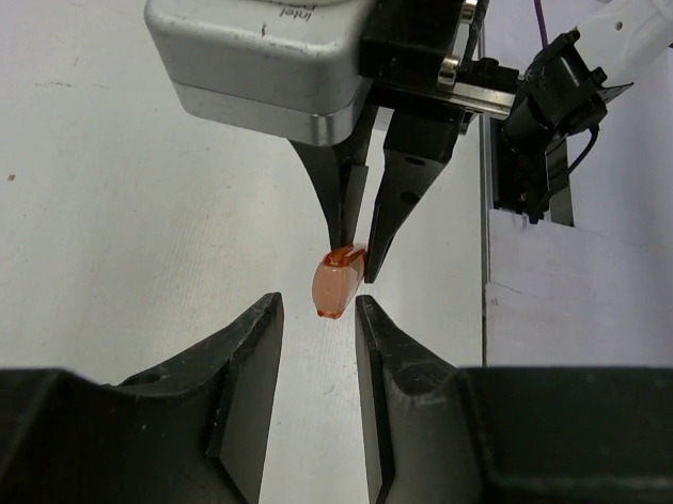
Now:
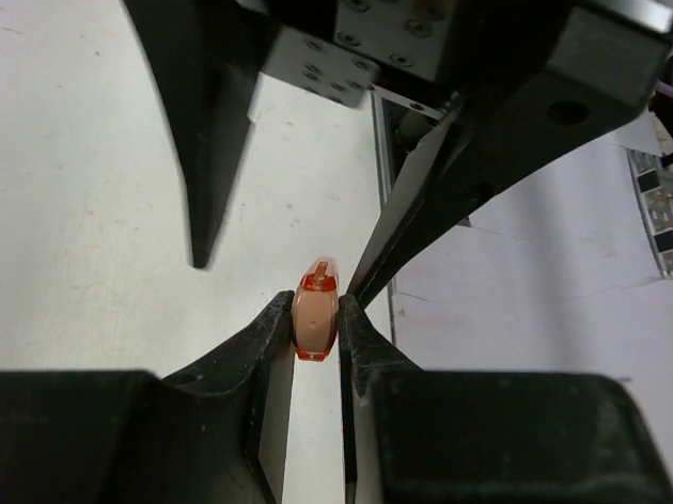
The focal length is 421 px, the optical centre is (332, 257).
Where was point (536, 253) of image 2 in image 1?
[647, 260]
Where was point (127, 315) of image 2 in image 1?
[250, 274]
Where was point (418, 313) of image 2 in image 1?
[511, 304]
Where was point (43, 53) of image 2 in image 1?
hidden
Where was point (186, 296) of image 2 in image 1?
[299, 264]
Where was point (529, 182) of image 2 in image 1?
[644, 186]
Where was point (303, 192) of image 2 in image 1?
hidden
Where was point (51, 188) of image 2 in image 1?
[200, 166]
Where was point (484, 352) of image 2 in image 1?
[579, 352]
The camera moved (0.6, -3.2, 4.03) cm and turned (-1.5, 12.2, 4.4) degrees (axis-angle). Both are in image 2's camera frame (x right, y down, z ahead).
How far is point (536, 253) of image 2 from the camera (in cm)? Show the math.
Same point in image 1: (647, 260)
Lens distortion: small
With the camera's turn undone = (647, 260) rotated by (1.5, -12.2, -4.4) degrees = (524, 231)
Parallax in y = 231 - 253 = -22 px
Pixels from centre = 231 - 257 = -26 px
Depth = (focal length * move down - pixels from centre * move ahead) / parallax = (421 * (-3.2) - (-26) * 4.03) / (-22) = (-1347.2 - (-104.78)) / (-22) = -1242.42 / (-22) = 56.5 cm
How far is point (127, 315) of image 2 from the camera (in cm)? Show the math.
Same point in image 1: (250, 274)
Lens distortion: small
With the camera's turn undone = (250, 274) rotated by (1.5, -12.2, -4.4) degrees = (153, 274)
Parallax in y = 274 - 315 = -41 px
Pixels from centre = 274 - 257 = 17 px
Depth = (focal length * move down - pixels from centre * move ahead) / parallax = (421 * (-3.2) - 17 * 4.03) / (-41) = (-1347.2 - 68.51) / (-41) = -1415.71 / (-41) = 34.5 cm
